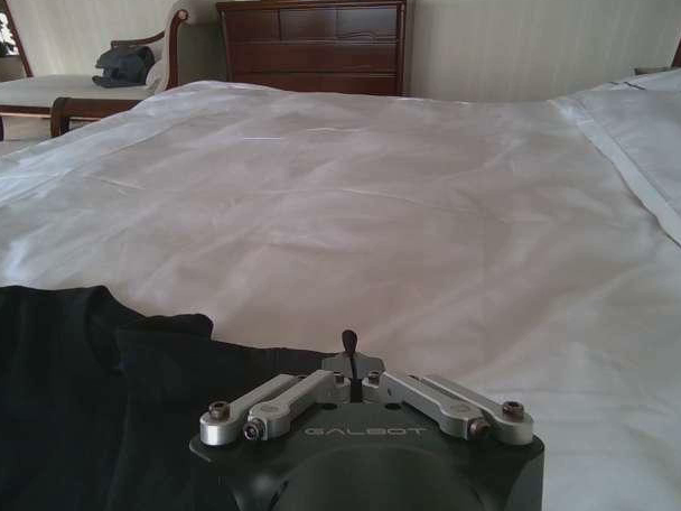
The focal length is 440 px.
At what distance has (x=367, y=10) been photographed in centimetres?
250.9

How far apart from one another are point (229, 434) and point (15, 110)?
392.8 centimetres

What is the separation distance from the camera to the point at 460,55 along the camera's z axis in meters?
2.934

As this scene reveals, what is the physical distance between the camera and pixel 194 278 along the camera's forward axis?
44.1cm

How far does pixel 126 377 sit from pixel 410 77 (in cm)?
306.2

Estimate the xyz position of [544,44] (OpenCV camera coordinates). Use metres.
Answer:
(1.281, -1.326, 2.794)

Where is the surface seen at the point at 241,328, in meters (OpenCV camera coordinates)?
(-0.086, 0.064, 0.378)

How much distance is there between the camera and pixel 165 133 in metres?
0.900

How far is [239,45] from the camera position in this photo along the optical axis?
9.046 feet

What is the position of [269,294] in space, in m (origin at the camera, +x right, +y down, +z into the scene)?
(-0.069, 0.037, 0.419)

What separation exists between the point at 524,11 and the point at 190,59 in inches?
82.34

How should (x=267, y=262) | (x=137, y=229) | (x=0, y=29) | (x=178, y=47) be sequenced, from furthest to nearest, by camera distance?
(x=0, y=29), (x=178, y=47), (x=137, y=229), (x=267, y=262)

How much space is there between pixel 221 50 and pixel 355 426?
334.5 centimetres

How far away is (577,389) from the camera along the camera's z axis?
0.312 m

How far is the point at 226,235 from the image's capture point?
20.21 inches

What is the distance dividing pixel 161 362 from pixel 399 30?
262.5 centimetres

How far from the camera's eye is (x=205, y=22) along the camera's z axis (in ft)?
8.776

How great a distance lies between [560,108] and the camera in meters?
1.100

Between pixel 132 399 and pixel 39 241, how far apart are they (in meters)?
0.317

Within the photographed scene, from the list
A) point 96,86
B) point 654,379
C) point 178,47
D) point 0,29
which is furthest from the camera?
point 0,29

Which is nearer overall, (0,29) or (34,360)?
(34,360)

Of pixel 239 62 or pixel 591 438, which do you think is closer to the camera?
pixel 591 438
